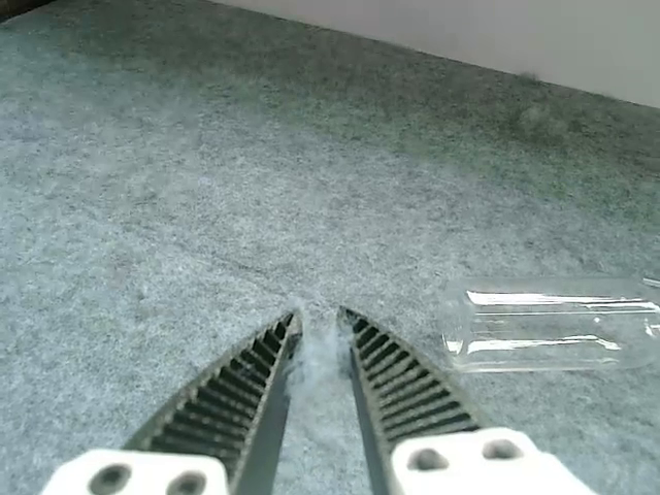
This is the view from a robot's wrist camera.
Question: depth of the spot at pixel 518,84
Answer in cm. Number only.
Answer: 40.1

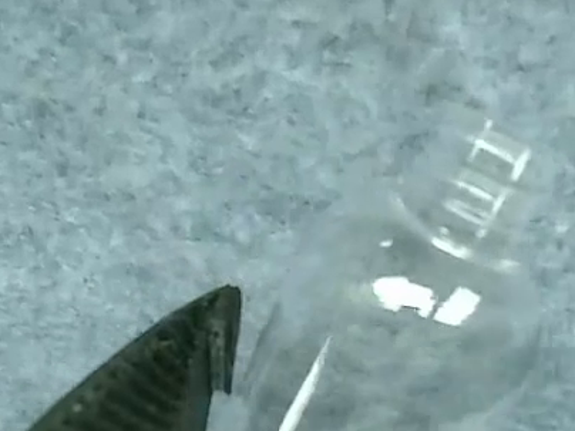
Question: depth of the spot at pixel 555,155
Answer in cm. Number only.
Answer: 11.3

